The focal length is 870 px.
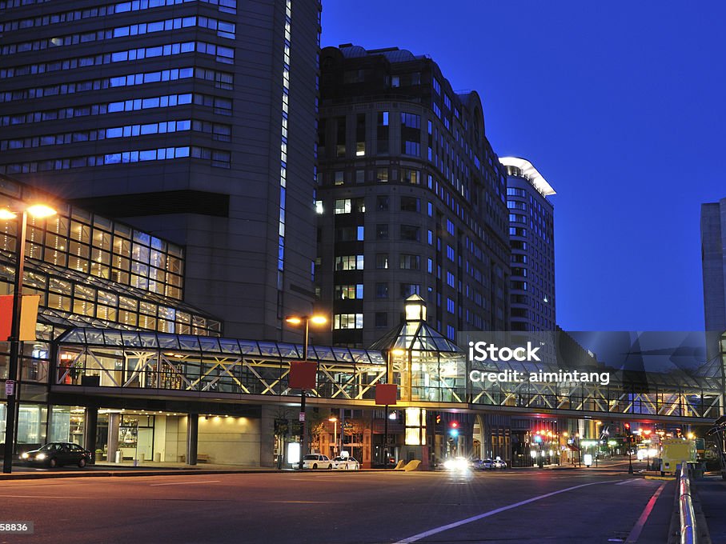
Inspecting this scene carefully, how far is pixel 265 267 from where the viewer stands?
263 ft

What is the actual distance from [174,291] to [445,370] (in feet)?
85.0

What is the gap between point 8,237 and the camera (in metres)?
57.7

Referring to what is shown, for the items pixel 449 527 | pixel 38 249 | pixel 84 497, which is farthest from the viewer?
pixel 38 249

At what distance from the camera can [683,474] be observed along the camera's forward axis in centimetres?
1690

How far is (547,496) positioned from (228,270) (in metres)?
55.7

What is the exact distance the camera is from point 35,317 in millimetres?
33520

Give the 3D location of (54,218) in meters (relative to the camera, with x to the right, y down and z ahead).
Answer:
(-22.20, -3.89, 62.90)

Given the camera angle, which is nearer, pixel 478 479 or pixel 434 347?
pixel 478 479

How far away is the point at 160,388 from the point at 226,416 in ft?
43.6

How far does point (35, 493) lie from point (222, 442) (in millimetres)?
48606

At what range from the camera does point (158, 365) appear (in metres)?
56.1

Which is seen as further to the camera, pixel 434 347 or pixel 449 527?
pixel 434 347

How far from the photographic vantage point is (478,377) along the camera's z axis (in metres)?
70.7

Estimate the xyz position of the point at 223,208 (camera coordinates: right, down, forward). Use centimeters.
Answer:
(-1276, -583, 7972)

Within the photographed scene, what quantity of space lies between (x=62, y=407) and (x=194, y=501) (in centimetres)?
3542

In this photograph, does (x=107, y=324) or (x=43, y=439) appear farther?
(x=107, y=324)

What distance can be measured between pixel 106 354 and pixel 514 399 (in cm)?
3676

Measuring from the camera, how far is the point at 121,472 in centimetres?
3563

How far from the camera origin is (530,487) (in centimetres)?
3176

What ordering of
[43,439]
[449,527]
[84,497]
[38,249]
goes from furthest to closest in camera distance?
[38,249], [43,439], [84,497], [449,527]

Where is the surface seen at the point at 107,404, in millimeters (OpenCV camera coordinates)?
(-16430, 8527, 56117)

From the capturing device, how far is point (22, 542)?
12.6 m
